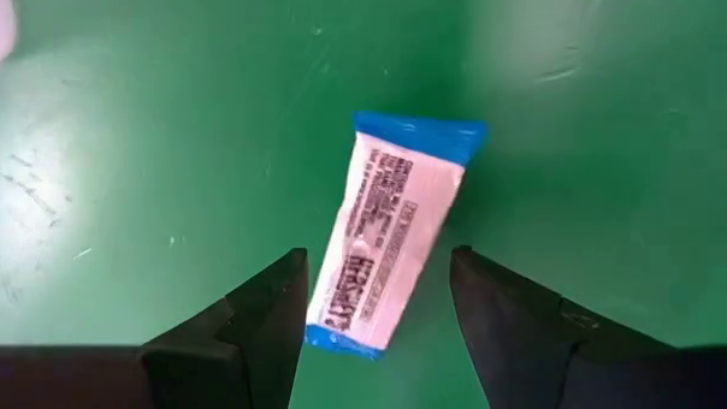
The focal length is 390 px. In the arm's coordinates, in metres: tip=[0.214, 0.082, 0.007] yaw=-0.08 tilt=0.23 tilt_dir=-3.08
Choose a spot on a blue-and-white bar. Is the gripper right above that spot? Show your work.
Blue-and-white bar: at (396, 236)
Going straight down, the gripper lands at: (383, 254)
Gap right in the picture ≈ 0.004 m
Gap up in the picture ≈ 0.005 m
Picture right, in the arm's axes = (cos(yaw), sin(yaw)) = (cos(-0.08), sin(-0.08)) = (0.997, -0.080)
Picture up, in the arm's axes = (-sin(yaw), cos(yaw)) = (0.080, 0.997)
Move = gap right × picture right + gap up × picture up = 0.004 × (0.997, -0.080) + 0.005 × (0.080, 0.997) = (0.004, 0.005) m
New position = tip + move = (0.214, 0.082) + (0.004, 0.005) = (0.218, 0.087) m
Length of the move = √(0.004² + 0.005²) = 0.006 m
Lined up (within 0.02 m)? 0.006 < 0.02, so yes
